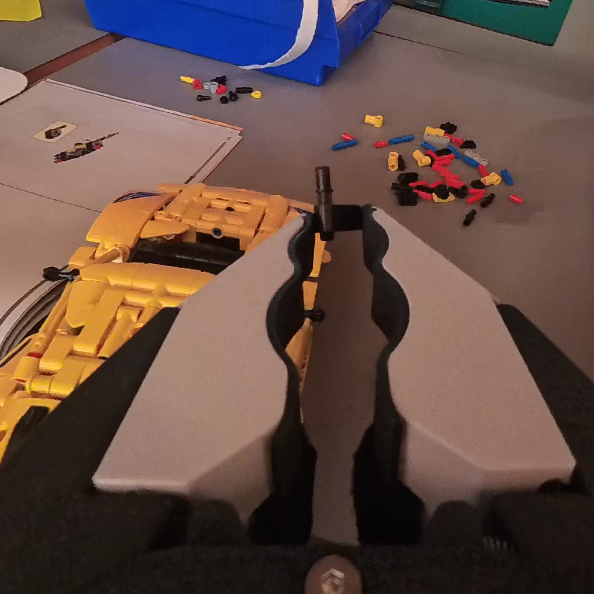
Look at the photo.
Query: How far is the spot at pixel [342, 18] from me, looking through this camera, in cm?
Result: Approximately 46.0 cm.
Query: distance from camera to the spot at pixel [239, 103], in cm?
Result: Looks like 42.6 cm.
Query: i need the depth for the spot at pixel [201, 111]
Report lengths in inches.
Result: Approximately 16.3 in.
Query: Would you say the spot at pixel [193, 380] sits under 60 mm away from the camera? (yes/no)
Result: No
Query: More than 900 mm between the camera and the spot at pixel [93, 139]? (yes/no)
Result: No
